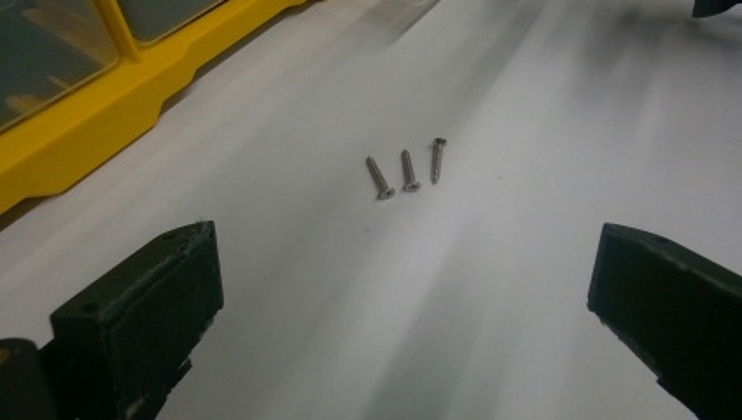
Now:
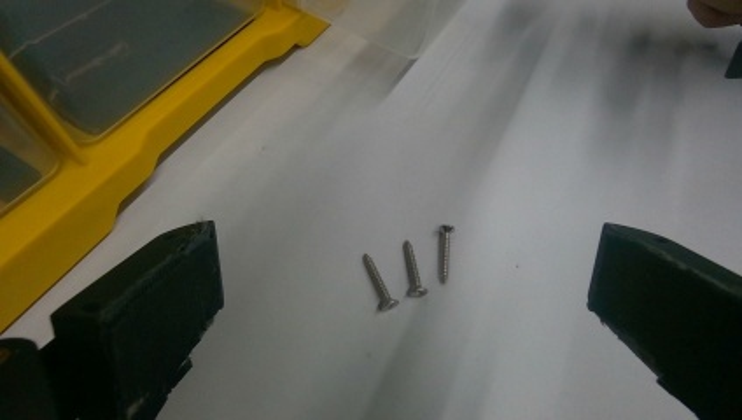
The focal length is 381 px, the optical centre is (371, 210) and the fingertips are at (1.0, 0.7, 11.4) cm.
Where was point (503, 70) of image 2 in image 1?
[498, 30]
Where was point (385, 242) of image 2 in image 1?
[386, 149]
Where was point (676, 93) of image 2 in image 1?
[654, 61]
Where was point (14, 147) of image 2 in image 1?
[84, 45]
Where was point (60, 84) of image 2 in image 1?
out of view
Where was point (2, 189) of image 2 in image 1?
[74, 71]
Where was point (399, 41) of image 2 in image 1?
out of view
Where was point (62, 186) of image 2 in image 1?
[118, 78]
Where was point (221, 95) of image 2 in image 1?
[251, 27]
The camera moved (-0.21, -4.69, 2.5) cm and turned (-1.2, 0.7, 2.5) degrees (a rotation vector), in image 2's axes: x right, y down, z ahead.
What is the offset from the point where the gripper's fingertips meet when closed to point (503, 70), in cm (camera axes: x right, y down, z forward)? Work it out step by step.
Same point in image 1: (498, 30)
Lens distortion: small
Without the rotation = (498, 30) rotated by (1.2, -0.7, -2.5) degrees = (486, 16)
Disparity in y = 16 − 70 = -54 px
Pixels from centre = 16 − 210 = -194 px
Depth = (focal length × move down − pixels from centre × move ahead) / disparity = (381 × (-4.69) − (-194) × 2.5) / (-54) = (-1786.89 − (-485)) / (-54) = -1301.89 / (-54) = 24.1 cm
Right of the camera = (x − centre x) × depth / focal length = (503 − 371) × 24.1 / 381 = 8.3 cm
Down from the camera = (y − centre y) × depth / focal length = (70 − 210) × 24.1 / 381 = -8.9 cm
From the fingertips = (right, down, depth) − fingertips = (8.3, -8.9, 24.1) − (1.0, 0.7, 11.4) = (7.3, -9.6, 12.7) cm
Between the fingers? no
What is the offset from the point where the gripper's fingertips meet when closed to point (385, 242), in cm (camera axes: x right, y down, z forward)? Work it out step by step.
Same point in image 1: (386, 149)
Lens distortion: small
Without the rotation = (386, 149) rotated by (1.2, -0.7, -2.5) degrees = (379, 140)
Disparity in y = 140 − 242 = -102 px
Pixels from centre = 140 − 210 = -70 px
Depth = (focal length × move down − pixels from centre × move ahead) / disparity = (381 × (-4.69) − (-70) × 2.5) / (-102) = (-1786.89 − (-175)) / (-102) = -1611.89 / (-102) = 15.8 cm
Right of the camera = (x − centre x) × depth / focal length = (385 − 371) × 15.8 / 381 = 0.6 cm
Down from the camera = (y − centre y) × depth / focal length = (242 − 210) × 15.8 / 381 = 1.3 cm
From the fingertips = (right, down, depth) − fingertips = (0.6, 1.3, 15.8) − (1.0, 0.7, 11.4) = (-0.4, 0.6, 4.4) cm
Between the fingers? no
